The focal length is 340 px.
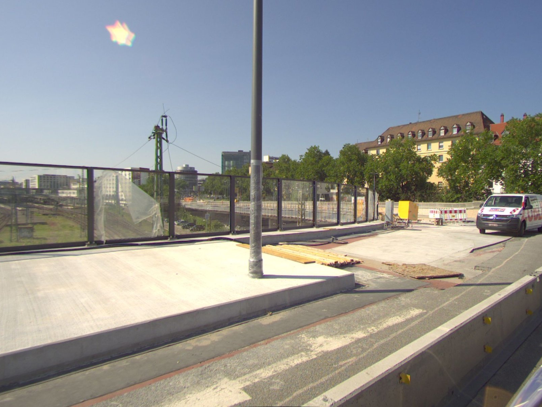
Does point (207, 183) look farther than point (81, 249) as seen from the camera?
Yes

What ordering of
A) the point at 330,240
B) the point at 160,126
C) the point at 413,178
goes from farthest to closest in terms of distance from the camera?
the point at 413,178, the point at 160,126, the point at 330,240

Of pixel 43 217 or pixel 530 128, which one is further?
pixel 530 128

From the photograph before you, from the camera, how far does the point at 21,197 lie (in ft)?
24.2

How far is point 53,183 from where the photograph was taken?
7725 mm

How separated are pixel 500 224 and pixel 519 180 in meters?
49.9

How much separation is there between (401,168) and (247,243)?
2974 inches

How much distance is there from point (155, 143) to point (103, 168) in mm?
12780

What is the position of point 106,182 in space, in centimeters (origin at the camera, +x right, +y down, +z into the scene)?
(-404, -48, 839)

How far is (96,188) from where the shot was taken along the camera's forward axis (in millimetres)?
8189

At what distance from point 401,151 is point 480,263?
7467cm

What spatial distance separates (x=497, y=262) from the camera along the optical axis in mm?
7813

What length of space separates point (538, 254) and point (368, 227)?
23.7 ft

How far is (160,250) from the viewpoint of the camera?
7741 mm

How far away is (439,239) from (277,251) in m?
8.32

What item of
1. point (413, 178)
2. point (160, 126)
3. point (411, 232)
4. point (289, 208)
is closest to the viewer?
point (411, 232)

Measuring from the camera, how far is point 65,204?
25.8 ft

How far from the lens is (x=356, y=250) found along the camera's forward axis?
980 cm

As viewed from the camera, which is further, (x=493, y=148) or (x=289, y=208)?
(x=493, y=148)

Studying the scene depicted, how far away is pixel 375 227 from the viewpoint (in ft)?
55.0

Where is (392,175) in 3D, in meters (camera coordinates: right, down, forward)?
(26.88, -6.02, 73.56)

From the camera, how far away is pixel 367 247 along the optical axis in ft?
33.9

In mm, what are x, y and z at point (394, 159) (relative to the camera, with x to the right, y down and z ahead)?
(28515, -9706, 76392)
